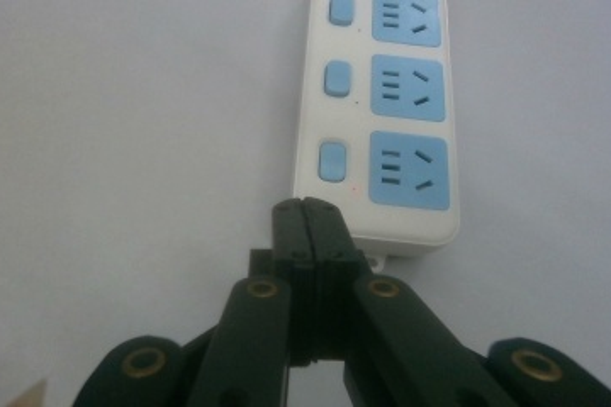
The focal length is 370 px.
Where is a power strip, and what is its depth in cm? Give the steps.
Pixel: (372, 119)
Edge pixels: (299, 128), (454, 128)
Span in the image = 454 - 299 = 155 px
Actual span ≈ 6.9 cm
Depth = focal length × actual span / span in the image = 370 × 6.9 / 155 = 16.5 cm
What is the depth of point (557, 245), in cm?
18.1
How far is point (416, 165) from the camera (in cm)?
15.8
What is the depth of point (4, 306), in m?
0.16
